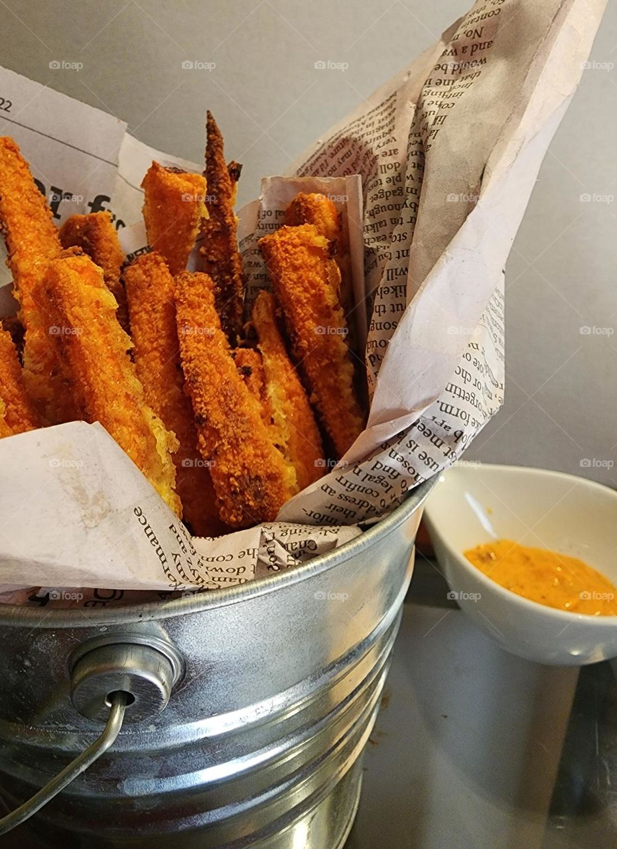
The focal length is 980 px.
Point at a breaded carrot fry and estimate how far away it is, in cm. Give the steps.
Pixel: (168, 385)
Endpoints: (137, 257), (204, 535)
Size in pixels = √((204 - 137)² + (535 - 257)²) = 286 px
Real size ≈ 7.2 cm
Distance = focal length × real size / size in pixels = 980 × 7.2 / 286 = 24.7 cm
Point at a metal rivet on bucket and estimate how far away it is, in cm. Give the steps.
Pixel: (124, 676)
Endpoints: (70, 682), (181, 669)
Size in pixels = √((181 - 70)² + (682 - 669)²) = 112 px
Real size ≈ 2.1 cm
Distance = focal length × real size / size in pixels = 980 × 2.1 / 112 = 18.4 cm
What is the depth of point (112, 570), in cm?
18.3
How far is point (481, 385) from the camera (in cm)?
22.2
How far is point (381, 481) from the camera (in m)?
0.216
